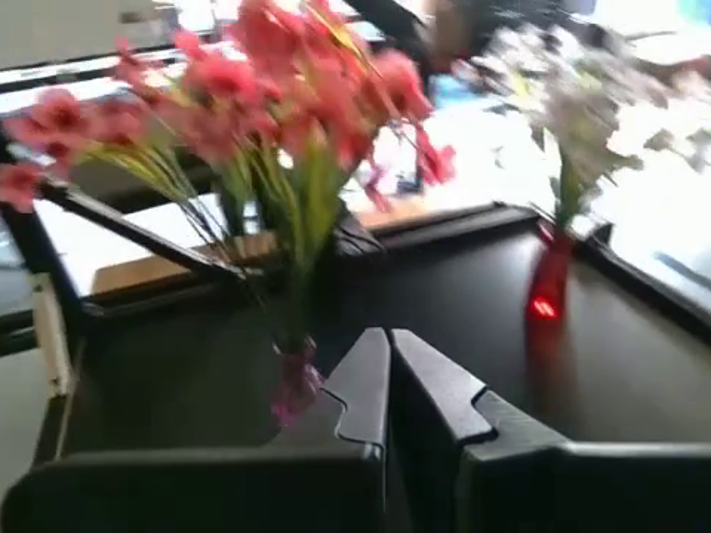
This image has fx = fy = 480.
quick q: the pink flowers at x=267, y=89 under 0.4 m from the cam? (yes/no)
=> Yes.
What distance is pixel x=651, y=148 from the camera at? Report lengths in meters.
=> The camera is 0.493 m from pixel x=651, y=148.
Range to pixel x=196, y=378? Report lengths in meters.
=> Its depth is about 0.572 m.
depth of pixel x=519, y=344
Report lengths in meters.
=> 0.580 m from the camera.
Depth estimate for pixel x=440, y=393, please. Report lengths in meters.
=> The depth is 0.073 m.
Please report the distance between the lens and pixel x=119, y=123. Report lengths in meters.
=> It's roughly 0.270 m from the lens.
